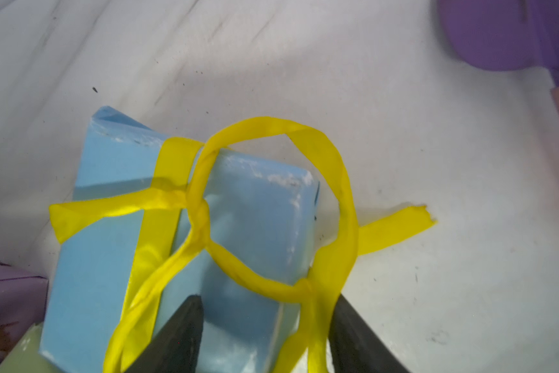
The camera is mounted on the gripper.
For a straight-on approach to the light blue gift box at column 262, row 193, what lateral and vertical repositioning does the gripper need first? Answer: 0.0 inches left; 1.7 inches up.
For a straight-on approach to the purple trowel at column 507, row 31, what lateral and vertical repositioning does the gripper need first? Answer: 5.4 inches right; 4.1 inches up.
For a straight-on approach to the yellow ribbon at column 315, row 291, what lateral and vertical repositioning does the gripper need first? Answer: 0.9 inches right; 0.4 inches up.
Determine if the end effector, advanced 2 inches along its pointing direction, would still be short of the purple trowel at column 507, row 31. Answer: Yes.
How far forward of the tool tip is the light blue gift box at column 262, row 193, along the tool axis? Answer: 0.7 inches.
